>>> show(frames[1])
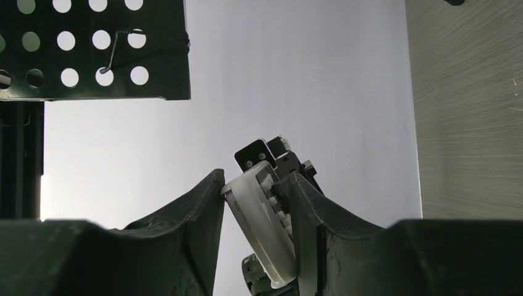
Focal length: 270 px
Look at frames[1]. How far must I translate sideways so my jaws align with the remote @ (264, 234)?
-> right by 0.004 meters
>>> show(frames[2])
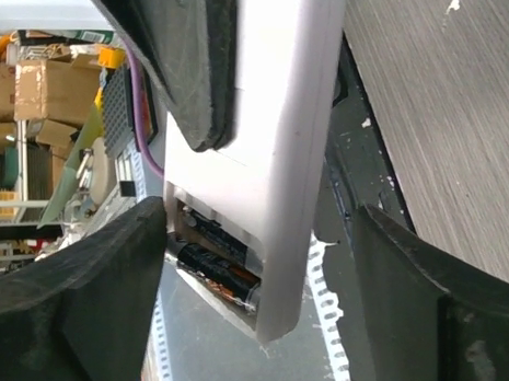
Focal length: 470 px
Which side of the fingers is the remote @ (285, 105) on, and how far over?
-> right by 0.006 meters
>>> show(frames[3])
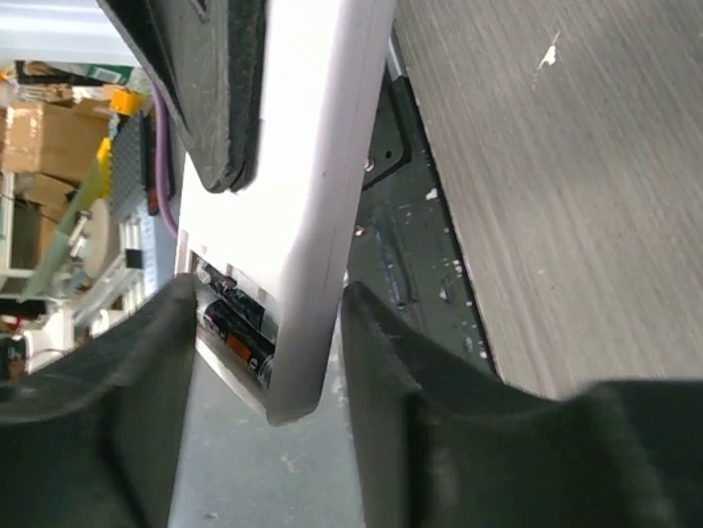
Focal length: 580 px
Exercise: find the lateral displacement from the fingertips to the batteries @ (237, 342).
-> left by 0.007 meters
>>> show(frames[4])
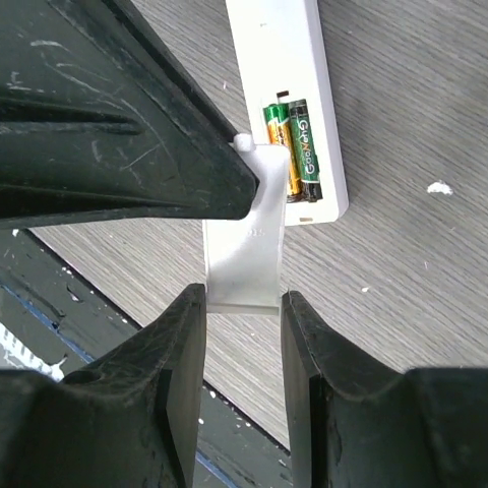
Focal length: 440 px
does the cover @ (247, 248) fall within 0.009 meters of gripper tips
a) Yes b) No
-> b) No
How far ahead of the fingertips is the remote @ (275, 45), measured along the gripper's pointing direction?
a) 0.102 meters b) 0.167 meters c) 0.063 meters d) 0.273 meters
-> a) 0.102 meters
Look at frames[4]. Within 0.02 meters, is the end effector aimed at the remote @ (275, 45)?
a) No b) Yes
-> a) No
